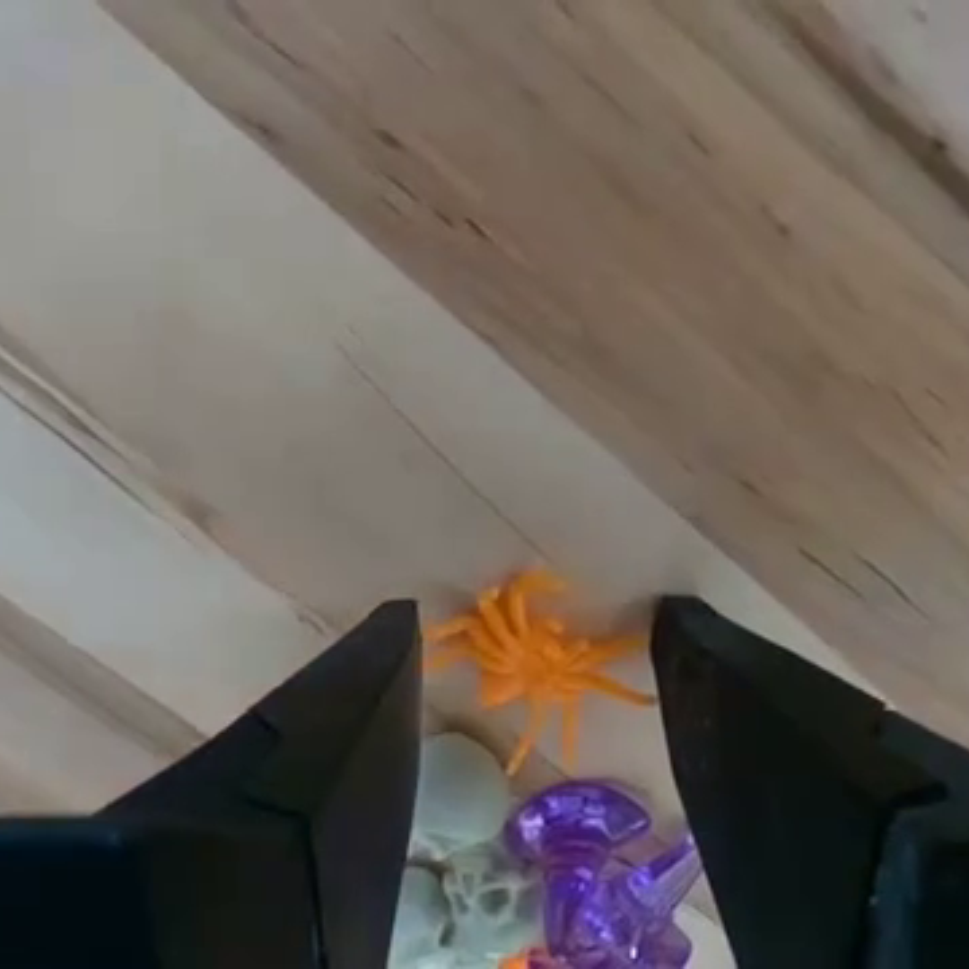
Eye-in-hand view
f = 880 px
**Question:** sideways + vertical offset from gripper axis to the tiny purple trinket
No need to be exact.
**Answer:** Approximately 1cm to the right and 4cm down.

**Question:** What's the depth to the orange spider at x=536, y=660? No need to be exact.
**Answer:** 11cm.

